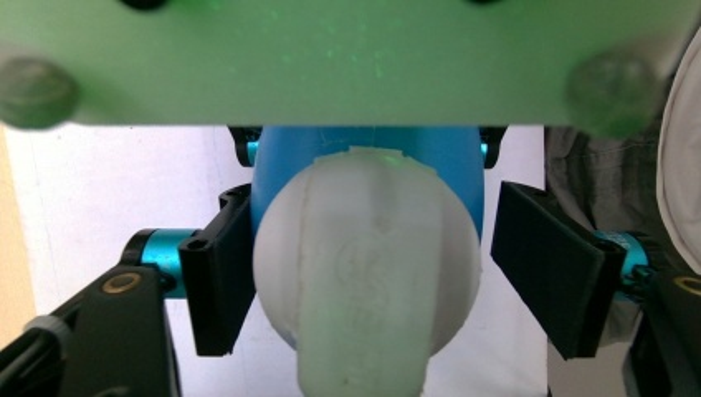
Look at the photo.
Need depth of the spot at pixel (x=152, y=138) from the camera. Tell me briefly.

Close to 13.2 inches.

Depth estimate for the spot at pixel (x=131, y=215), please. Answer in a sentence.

The spot at pixel (x=131, y=215) sits about 13.6 inches away.

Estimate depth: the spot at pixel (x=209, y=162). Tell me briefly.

13.3 inches from the camera.

